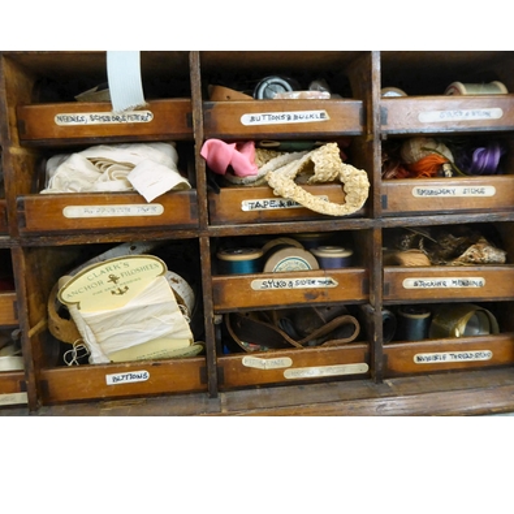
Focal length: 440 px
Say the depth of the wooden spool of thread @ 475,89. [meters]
About 0.277 meters.
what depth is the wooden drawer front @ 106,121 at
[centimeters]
The depth is 25.2 centimeters.
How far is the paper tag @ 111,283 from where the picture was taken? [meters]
About 0.258 meters from the camera.
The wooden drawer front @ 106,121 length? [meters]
Maybe 0.099 meters.
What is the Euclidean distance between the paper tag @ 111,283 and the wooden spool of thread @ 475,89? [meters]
My estimate is 0.253 meters.
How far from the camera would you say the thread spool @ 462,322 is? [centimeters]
Maybe 28.9 centimeters.
